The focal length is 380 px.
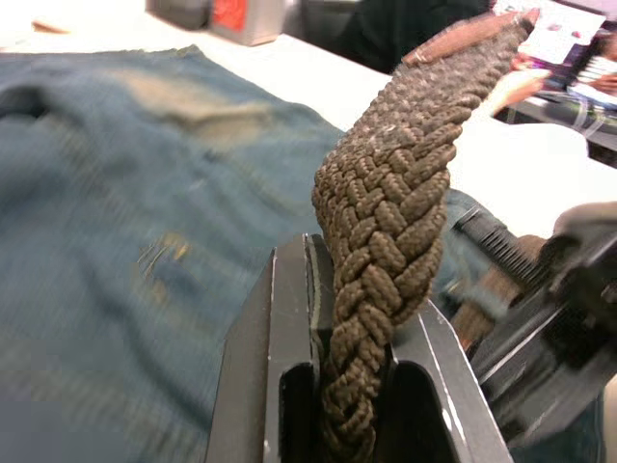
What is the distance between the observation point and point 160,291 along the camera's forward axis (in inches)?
6.93

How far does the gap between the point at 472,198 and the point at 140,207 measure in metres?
0.278

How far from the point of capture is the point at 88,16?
1.457 ft

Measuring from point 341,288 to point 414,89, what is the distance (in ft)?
0.146

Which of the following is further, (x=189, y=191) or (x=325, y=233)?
(x=189, y=191)

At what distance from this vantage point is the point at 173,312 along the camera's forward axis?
0.169m

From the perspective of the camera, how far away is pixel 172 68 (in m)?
0.421

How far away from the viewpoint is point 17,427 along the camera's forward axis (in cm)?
12.2

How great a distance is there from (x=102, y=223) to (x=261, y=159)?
0.453 ft

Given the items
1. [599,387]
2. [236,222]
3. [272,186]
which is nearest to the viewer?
[599,387]

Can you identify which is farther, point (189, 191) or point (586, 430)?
point (189, 191)

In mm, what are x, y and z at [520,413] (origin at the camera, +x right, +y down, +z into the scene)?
(67, 57, 118)

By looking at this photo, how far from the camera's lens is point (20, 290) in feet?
0.526

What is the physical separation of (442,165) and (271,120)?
0.332 metres

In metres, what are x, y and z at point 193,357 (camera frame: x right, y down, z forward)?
(-0.046, 0.052, 0.155)

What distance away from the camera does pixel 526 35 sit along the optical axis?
7.4 centimetres

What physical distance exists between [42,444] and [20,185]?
134 mm

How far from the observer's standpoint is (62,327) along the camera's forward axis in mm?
152

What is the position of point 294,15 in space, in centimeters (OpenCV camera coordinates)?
(-2.4, -47.1, 82.6)

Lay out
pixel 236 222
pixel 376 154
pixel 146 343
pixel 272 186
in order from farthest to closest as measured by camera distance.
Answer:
pixel 272 186 → pixel 236 222 → pixel 146 343 → pixel 376 154

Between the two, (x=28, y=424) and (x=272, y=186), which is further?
(x=272, y=186)

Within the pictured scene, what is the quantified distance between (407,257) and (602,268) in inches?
4.00

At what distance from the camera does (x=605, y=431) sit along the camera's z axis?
17.4cm
